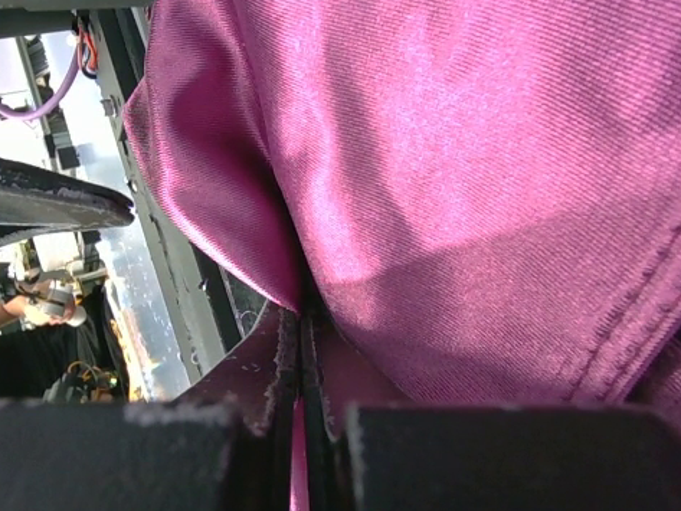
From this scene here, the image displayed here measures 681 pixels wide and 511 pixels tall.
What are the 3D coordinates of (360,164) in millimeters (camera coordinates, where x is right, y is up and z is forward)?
(4, 17, 107)

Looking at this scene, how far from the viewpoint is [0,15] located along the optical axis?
298 mm

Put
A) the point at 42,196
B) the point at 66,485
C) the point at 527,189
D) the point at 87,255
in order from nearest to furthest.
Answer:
the point at 66,485, the point at 527,189, the point at 42,196, the point at 87,255

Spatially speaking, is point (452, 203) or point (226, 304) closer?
point (452, 203)

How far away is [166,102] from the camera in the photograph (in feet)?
0.405

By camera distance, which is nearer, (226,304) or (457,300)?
(457,300)

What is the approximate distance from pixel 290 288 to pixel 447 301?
0.040 m

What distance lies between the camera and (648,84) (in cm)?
6.9

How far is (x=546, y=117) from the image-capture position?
0.263 ft

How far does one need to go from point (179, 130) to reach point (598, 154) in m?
0.088

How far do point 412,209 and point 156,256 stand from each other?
0.307m

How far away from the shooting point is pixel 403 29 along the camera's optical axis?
94mm

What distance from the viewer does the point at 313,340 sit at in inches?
4.15

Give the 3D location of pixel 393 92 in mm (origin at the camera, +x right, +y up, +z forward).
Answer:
(9, 29, 99)

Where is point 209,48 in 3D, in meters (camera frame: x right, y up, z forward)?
(-0.029, 0.045, 0.119)

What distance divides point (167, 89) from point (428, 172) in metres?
0.064

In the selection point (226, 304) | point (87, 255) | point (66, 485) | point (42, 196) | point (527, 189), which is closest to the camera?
point (66, 485)

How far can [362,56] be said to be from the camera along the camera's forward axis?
10.0cm

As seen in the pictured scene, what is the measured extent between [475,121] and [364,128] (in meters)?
0.023

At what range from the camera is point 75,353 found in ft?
3.685

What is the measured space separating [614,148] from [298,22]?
0.061 metres

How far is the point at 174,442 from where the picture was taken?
0.108 ft

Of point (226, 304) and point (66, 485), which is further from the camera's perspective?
point (226, 304)
